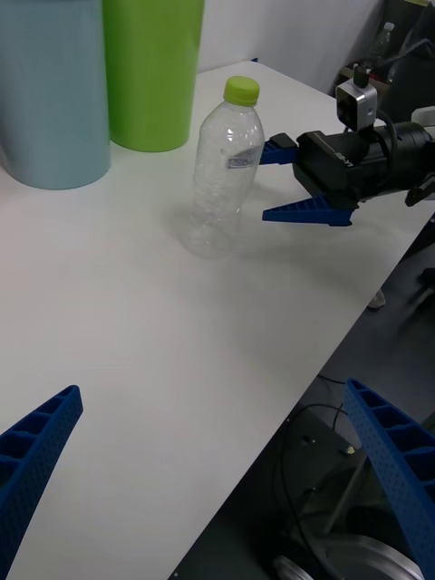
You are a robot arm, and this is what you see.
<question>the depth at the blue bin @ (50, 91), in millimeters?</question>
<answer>approx. 397 millimeters</answer>
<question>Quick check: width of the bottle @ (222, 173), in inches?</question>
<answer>approx. 2.5 inches</answer>
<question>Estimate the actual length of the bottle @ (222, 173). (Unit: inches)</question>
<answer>approx. 8.1 inches</answer>
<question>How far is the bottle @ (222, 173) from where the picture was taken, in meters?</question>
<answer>approx. 0.356 meters</answer>
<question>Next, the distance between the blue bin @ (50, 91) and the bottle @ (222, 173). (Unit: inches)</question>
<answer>approx. 8.8 inches</answer>
